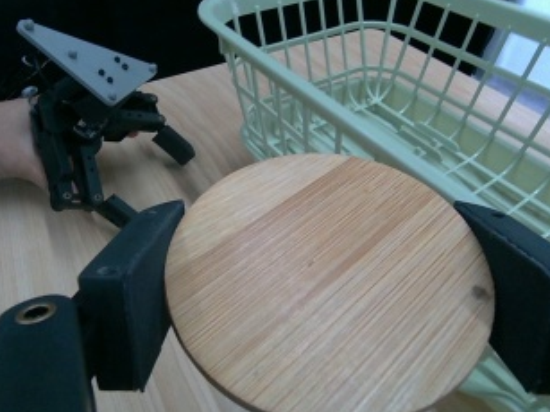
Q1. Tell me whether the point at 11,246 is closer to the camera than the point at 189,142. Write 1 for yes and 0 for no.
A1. 1

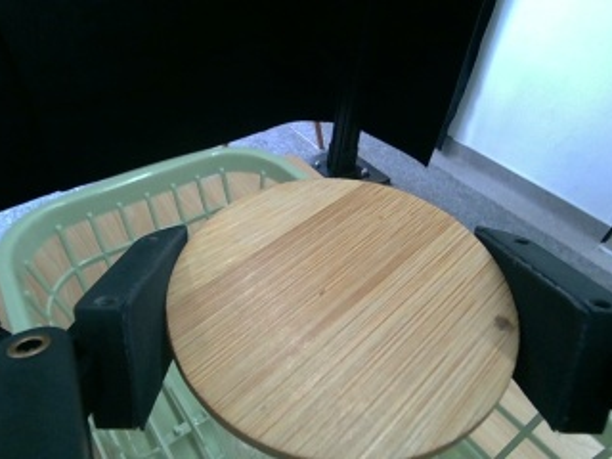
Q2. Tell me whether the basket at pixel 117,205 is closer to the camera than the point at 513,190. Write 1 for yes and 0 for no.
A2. 1

